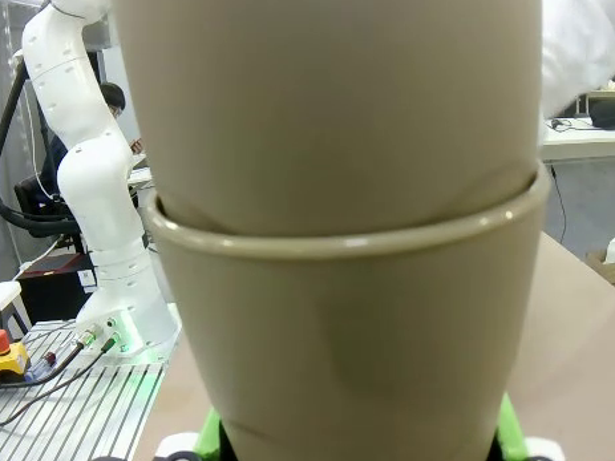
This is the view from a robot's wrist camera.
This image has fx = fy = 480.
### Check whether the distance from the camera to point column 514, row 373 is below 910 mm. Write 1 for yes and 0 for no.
1

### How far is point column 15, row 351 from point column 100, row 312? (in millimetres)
About 207 mm.

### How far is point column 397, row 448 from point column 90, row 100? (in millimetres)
About 781 mm.

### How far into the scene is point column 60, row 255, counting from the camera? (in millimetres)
About 2431 mm.

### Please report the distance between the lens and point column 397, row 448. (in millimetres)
About 81 mm.

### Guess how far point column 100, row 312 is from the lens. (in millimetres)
About 834 mm.

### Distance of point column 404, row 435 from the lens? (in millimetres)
About 80 mm.

